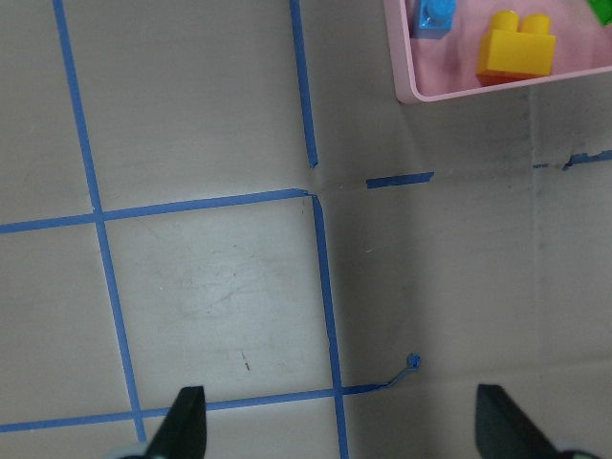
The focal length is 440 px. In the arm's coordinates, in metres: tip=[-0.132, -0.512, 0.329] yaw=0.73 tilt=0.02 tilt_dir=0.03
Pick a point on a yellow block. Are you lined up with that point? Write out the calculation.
Yellow block: at (513, 54)
Spot straight below the gripper: (317, 244)
Gap right in the image ~ 0.193 m
Gap up in the image ~ 0.189 m
Image right, in the arm's axes = (cos(yaw), sin(yaw)) = (cos(0.73), sin(0.73)) = (0.745, 0.667)
Image up, in the arm's axes = (-sin(yaw), cos(yaw)) = (-0.667, 0.745)
Move = gap right * image right + gap up * image up = 0.193 * (0.745, 0.667) + 0.189 * (-0.667, 0.745) = (0.018, 0.270) m
Goal = tip + move = (-0.132, -0.512) + (0.018, 0.270) = (-0.114, -0.242) m
Distance to move = sqrt(0.018**2 + 0.270**2) = 0.271 m
Lined up (within 0.02 m)? 0.271 >= 0.02, so no
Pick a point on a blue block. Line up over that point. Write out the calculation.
Blue block: at (434, 14)
Spot straight below the gripper: (317, 244)
Gap right in the image ~ 0.110 m
Gap up in the image ~ 0.220 m
Image right, in the arm's axes = (cos(yaw), sin(yaw)) = (cos(0.73), sin(0.73)) = (0.745, 0.667)
Image up, in the arm's axes = (-sin(yaw), cos(yaw)) = (-0.667, 0.745)
Move = gap right * image right + gap up * image up = 0.110 * (0.745, 0.667) + 0.220 * (-0.667, 0.745) = (-0.065, 0.237) m
Goal = tip + move = (-0.132, -0.512) + (-0.065, 0.237) = (-0.197, -0.275) m
Distance to move = sqrt((-0.065)**2 + 0.237**2) = 0.246 m
Lined up to begin with (within 0.02 m)? 0.246 >= 0.02, so no
